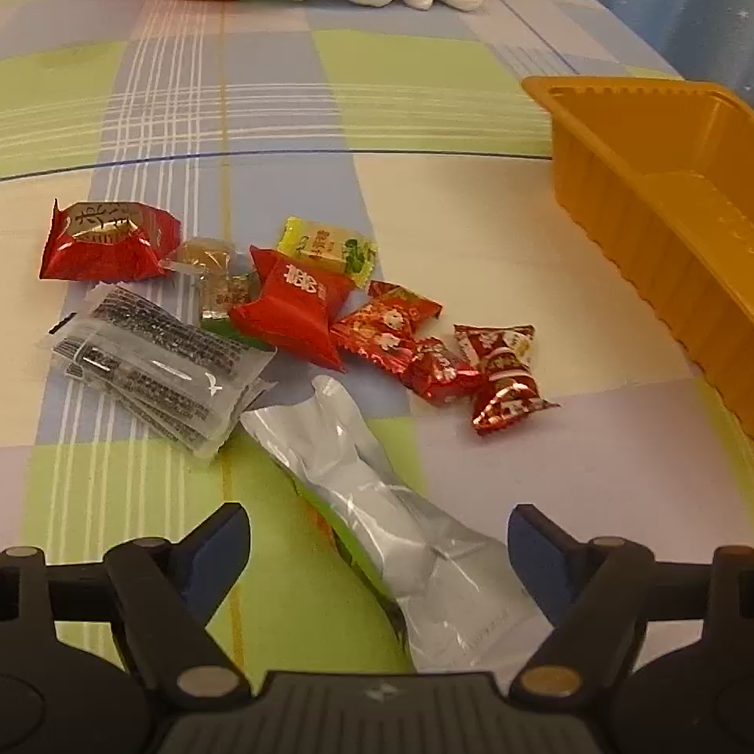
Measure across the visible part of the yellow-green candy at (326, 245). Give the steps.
True size ≈ 4.7 cm
Endpoints: (283, 227), (374, 266)
Size in the image = sqrt((374 - 283)^2 + (266 - 227)^2) = 99 px
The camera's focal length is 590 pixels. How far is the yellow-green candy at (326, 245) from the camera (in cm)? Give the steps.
Distance = focal length * true size / size in the image = 590 * 4.7 / 99 = 28.0 cm
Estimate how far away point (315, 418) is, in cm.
19.1
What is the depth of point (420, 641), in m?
0.16
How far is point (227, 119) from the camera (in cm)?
32.3
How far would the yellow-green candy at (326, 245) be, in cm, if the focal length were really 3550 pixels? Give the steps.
Distance = focal length * true size / size in the image = 3550 * 4.7 / 99 = 168.5 cm
